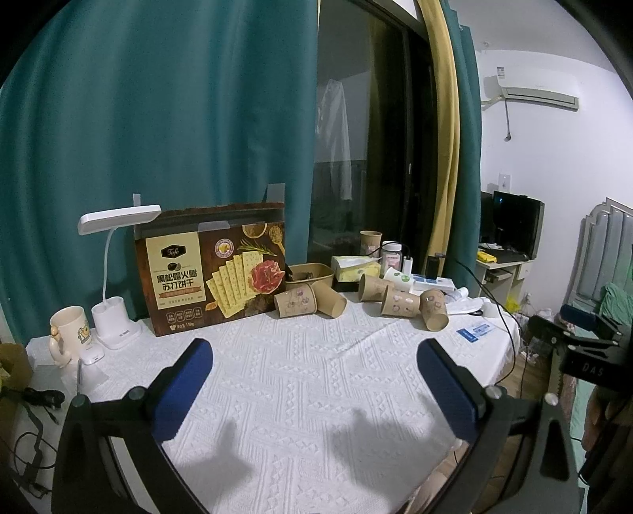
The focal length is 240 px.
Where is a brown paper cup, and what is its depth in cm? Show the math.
Location: (330, 302)
Opposite edges: (313, 291), (342, 312)
Size in the image = √((342 − 313)² + (312 − 291)²) = 36 px
Real size ≈ 8.5 cm
Distance from the camera = focal length × real size / size in the image = 240 × 8.5 / 36 = 56.7 cm
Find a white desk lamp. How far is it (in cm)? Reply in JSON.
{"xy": [115, 327], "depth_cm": 39.4}
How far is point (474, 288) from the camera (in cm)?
115.1
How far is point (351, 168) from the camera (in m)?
1.429
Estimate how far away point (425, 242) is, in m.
1.155
